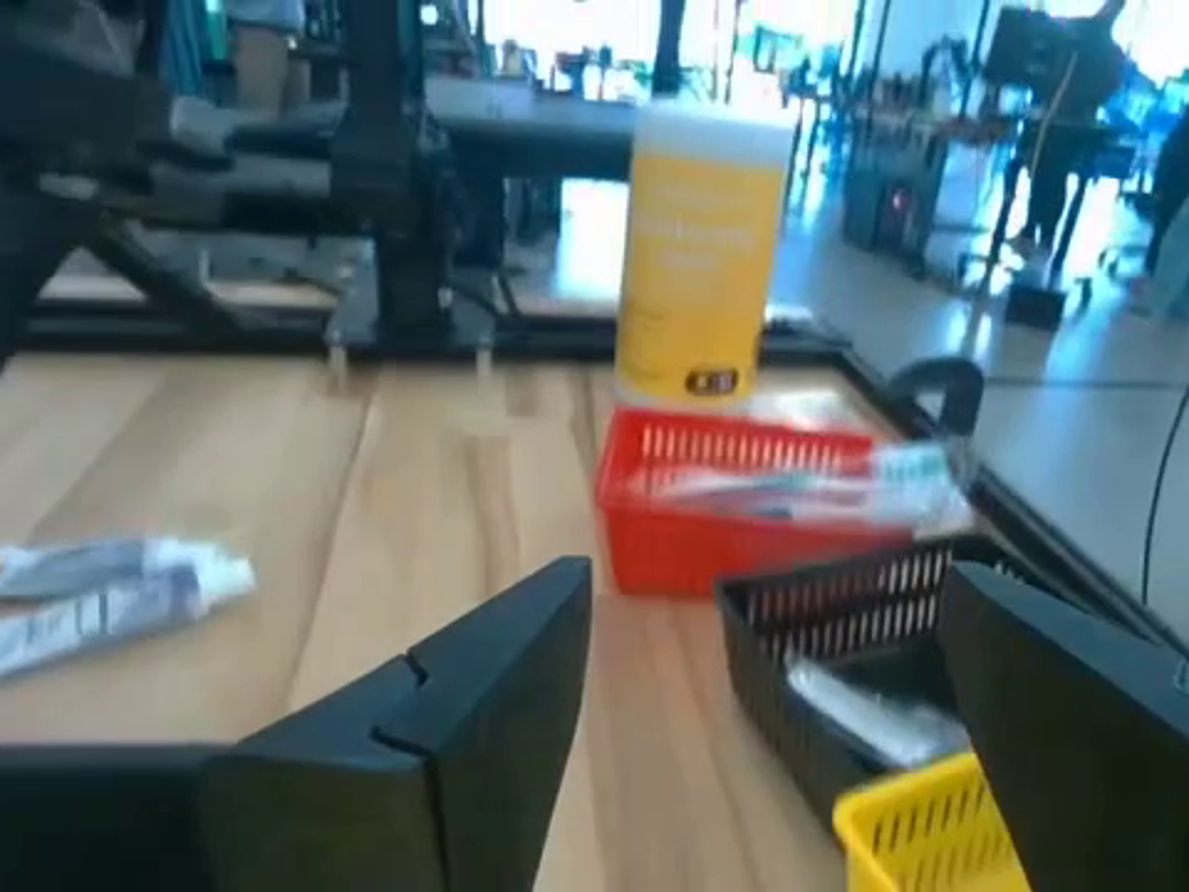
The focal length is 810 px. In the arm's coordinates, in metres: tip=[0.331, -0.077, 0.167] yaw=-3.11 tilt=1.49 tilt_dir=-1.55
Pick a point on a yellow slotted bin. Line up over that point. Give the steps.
Yellow slotted bin: at (920, 826)
Going straight down, the gripper lands: below the image
Offset right in the image ≈ 0.074 m
Offset up in the image ≈ 0.086 m
Image right, in the arm's axes = (cos(yaw), sin(yaw)) = (cos(-3.11), sin(-3.11)) = (-1.000, -0.032)
Image up, in the arm's axes = (-sin(yaw), cos(yaw)) = (0.032, -1.000)
Move = offset right × image right + offset up × image up = 0.074 × (-1.000, -0.032) + 0.086 × (0.032, -1.000) = (-0.071, -0.088) m
Goal = tip + move = (0.331, -0.077) + (-0.071, -0.088) = (0.260, -0.165) m
Length of the move = √((-0.071)² + (-0.088)²) = 0.113 m
Lined up before the move (within 0.02 m)? 0.113 ≥ 0.02, so no
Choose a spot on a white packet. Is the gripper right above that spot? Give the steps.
White packet: at (144, 605)
Going straight down, the gripper lands: below the image
Offset right in the image ≈ -0.223 m
Offset up in the image ≈ 0.181 m
Image right, in the arm's axes = (cos(yaw), sin(yaw)) = (cos(-3.11), sin(-3.11)) = (-1.000, -0.032)
Image up, in the arm's axes = (-sin(yaw), cos(yaw)) = (0.032, -1.000)
Move = offset right × image right + offset up × image up = -0.223 × (-1.000, -0.032) + 0.181 × (0.032, -1.000) = (0.229, -0.174) m
Goal = tip + move = (0.331, -0.077) + (0.229, -0.174) = (0.560, -0.251) m
Length of the move = √(0.229² + (-0.174)²) = 0.288 m
Lined up (within 0.02 m)? 0.288 ≥ 0.02, so no
